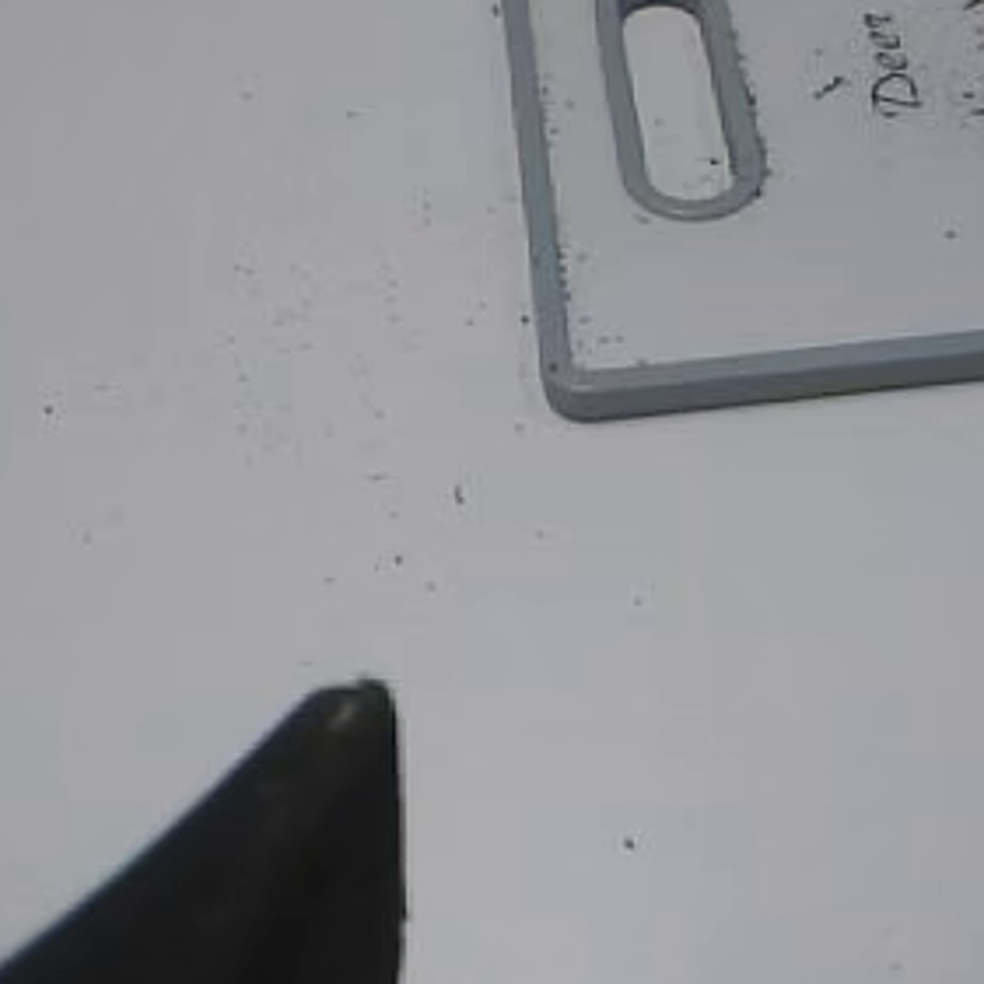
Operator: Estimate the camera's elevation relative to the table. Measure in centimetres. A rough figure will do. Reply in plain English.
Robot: The camera is at 34cm.
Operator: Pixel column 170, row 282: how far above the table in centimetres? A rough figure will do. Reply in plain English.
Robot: It's 0cm up.
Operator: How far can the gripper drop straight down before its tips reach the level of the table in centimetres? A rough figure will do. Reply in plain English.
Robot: The tips are 23cm up.
